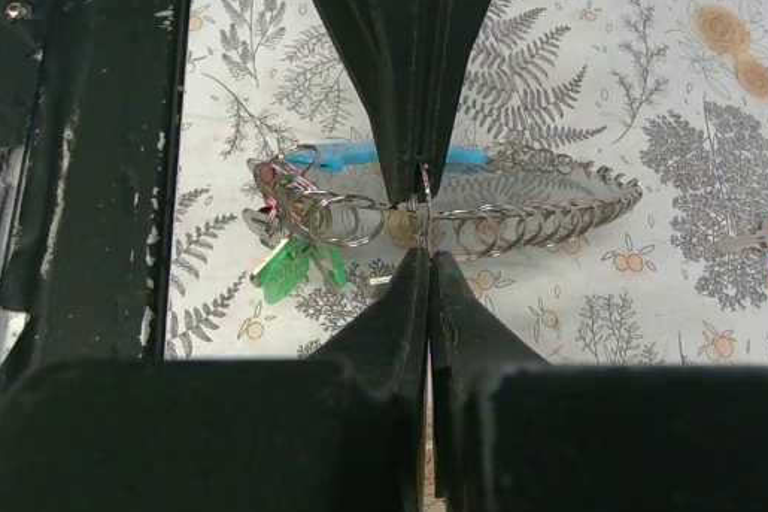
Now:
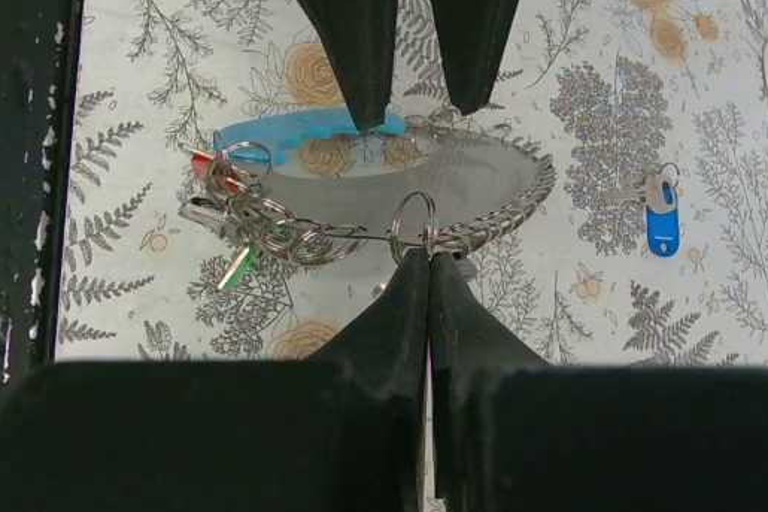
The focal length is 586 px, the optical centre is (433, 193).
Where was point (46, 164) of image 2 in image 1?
[150, 261]
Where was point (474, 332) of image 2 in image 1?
on the gripper
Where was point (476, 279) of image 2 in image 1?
[589, 347]
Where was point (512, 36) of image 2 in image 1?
[587, 93]
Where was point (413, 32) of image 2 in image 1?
[489, 102]
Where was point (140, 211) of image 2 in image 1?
[237, 299]
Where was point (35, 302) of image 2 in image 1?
hidden
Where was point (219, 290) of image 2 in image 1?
hidden
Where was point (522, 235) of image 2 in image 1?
[633, 295]
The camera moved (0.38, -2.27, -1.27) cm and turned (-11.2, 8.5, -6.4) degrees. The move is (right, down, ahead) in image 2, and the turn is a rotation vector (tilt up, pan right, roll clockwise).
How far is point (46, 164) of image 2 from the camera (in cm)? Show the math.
Same point in image 1: (150, 261)
Lens distortion: small
With the camera's turn undone = (150, 261) rotated by (11.2, -8.5, 6.4) degrees = (33, 107)
Parallax in y = 107 - 164 = -57 px
Pixels from centre = 107 - 193 = -86 px
Depth = (focal length × move down - pixels from centre × move ahead) / parallax = (586 × (-2.27) - (-86) × (-1.27)) / (-57) = (-1330.22 - 109.22) / (-57) = -1439.44 / (-57) = 25.3 cm
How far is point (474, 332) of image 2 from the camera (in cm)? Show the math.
Same point in image 1: it moves with the camera, so can't triangulate
Depth by eye ≈ 9.2 cm
